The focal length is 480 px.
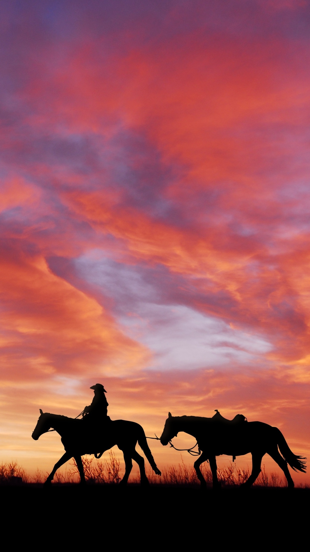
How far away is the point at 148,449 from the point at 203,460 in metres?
1.74

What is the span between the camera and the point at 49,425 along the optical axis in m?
14.9

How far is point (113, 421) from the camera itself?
14.8m

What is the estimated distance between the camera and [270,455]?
48.0ft

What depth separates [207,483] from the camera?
19094 mm

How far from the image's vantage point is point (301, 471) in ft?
48.3

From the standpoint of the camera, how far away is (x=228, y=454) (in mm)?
14758

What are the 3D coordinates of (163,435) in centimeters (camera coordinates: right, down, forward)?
(24, 479, 1452)

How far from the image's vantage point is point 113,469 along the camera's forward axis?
20.0 m

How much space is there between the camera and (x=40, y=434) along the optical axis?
14852 millimetres

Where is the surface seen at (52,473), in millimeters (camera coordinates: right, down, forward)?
(-2815, 5395, 13188)

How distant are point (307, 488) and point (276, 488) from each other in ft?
4.27

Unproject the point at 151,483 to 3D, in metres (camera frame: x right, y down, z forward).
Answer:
(-0.16, 8.33, 19.41)

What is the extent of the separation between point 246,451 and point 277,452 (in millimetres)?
957

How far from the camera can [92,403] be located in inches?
595
